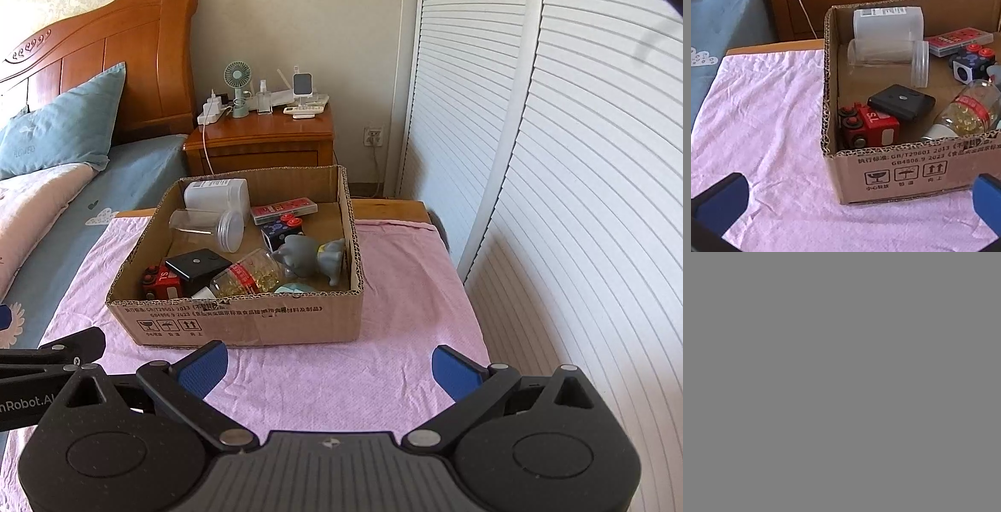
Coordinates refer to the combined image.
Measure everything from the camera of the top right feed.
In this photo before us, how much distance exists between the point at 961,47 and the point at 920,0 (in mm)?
87

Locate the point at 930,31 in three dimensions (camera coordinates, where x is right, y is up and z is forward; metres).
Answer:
(0.116, 0.129, 0.455)

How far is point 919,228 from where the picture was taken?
0.290m

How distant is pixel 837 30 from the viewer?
1.464 feet

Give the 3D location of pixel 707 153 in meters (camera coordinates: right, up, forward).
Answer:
(-0.159, -0.034, 0.375)

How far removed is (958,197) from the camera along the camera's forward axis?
0.304 meters

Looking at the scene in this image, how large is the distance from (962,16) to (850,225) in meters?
0.319

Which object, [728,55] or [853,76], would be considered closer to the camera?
[853,76]

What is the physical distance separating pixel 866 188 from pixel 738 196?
0.564ft

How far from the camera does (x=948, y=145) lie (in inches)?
10.10

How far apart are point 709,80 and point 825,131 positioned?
0.421 meters

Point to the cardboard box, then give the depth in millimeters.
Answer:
[957,168], 280 millimeters

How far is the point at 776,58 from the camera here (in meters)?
0.481

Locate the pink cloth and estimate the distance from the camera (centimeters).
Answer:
(781, 117), 40.0 centimeters

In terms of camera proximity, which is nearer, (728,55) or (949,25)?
(949,25)

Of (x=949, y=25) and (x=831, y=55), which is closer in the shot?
(x=831, y=55)

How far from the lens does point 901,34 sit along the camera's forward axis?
0.391m

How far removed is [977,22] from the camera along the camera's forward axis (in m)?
0.449

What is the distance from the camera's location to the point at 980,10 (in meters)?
0.435
